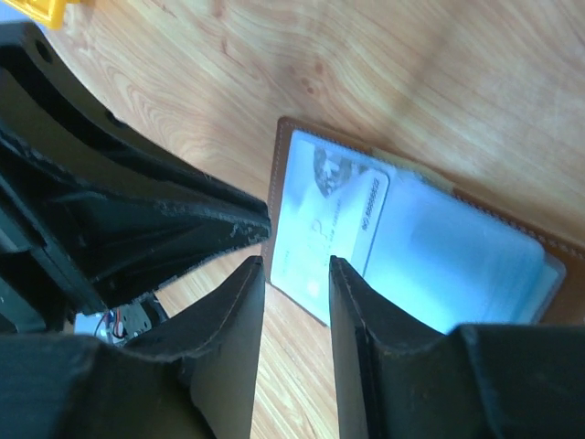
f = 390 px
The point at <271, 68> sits 211 millimetres from the camera.
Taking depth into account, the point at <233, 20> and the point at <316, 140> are 96 millimetres apart.
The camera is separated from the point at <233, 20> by 226 millimetres.
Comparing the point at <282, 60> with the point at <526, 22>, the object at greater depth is the point at <282, 60>.
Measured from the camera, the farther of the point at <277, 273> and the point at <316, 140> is the point at <277, 273>.
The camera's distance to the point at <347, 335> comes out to 87 millimetres.
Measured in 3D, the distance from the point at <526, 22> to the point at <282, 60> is 116 millimetres.
